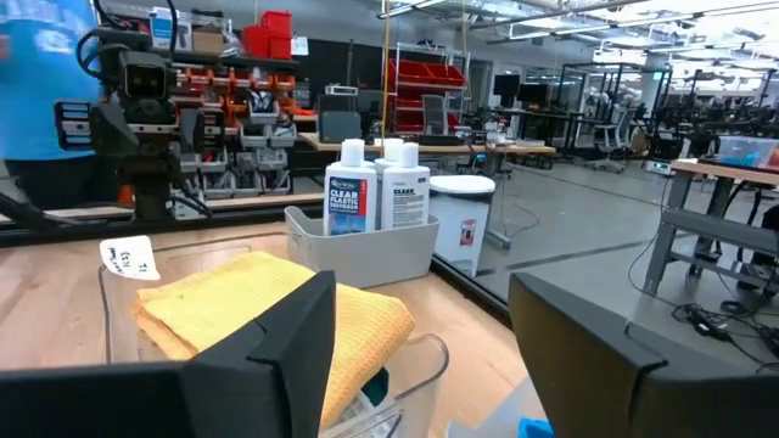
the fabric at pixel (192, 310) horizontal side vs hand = left
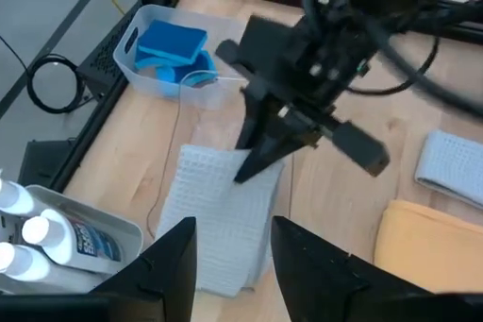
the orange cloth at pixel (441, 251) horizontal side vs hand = right
